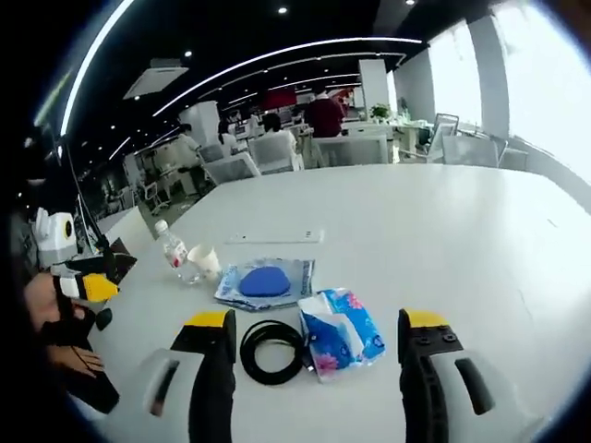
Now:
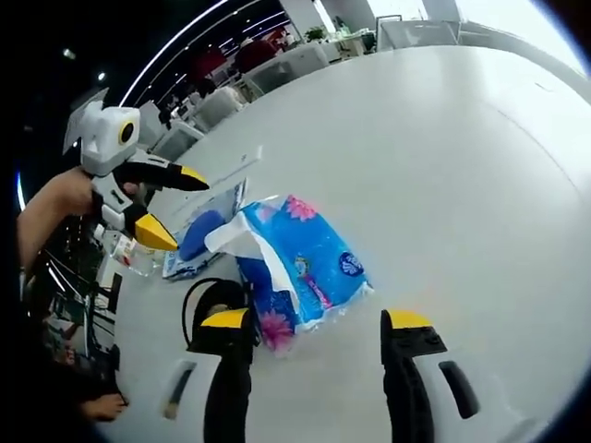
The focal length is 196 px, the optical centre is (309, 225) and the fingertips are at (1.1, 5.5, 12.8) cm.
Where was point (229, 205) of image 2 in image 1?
[296, 273]
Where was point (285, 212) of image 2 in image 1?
[346, 301]
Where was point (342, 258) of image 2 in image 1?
[375, 337]
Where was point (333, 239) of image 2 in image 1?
[370, 325]
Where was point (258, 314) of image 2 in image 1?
[312, 352]
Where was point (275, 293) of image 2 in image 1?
[333, 345]
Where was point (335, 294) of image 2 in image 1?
[367, 353]
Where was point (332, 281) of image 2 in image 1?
[367, 347]
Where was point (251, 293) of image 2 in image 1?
[311, 341]
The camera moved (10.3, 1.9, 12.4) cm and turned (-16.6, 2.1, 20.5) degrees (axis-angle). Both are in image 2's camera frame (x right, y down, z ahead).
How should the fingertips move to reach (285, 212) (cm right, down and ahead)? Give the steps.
In image 1: (346, 301)
Lens distortion: too large to triangulate
Estimated depth ≈ 19.3 cm
Right of the camera = (x - centre x) * depth / focal length = (285 - 309) * 19.3 / 196 = -2.4 cm
Down from the camera = (y - centre y) * depth / focal length = (212 - 225) * 19.3 / 196 = -1.3 cm
From the fingertips = (right, down, depth) - fingertips = (-2.4, -1.3, 19.3) - (1.1, 5.5, 12.8) = (-3.5, -6.8, 6.5) cm
Would the fingertips close on that exact spot? no
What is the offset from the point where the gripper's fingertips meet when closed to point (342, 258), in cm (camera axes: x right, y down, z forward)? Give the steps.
In image 1: (375, 337)
Lens distortion: too large to triangulate
Estimated depth ≈ 16.0 cm
Right of the camera = (x - centre x) * depth / focal length = (342 - 309) * 16.0 / 196 = 2.7 cm
Down from the camera = (y - centre y) * depth / focal length = (258 - 225) * 16.0 / 196 = 2.7 cm
From the fingertips = (right, down, depth) - fingertips = (2.7, 2.7, 16.0) - (1.1, 5.5, 12.8) = (1.6, -2.8, 3.2) cm
Would the fingertips close on that exact spot? no
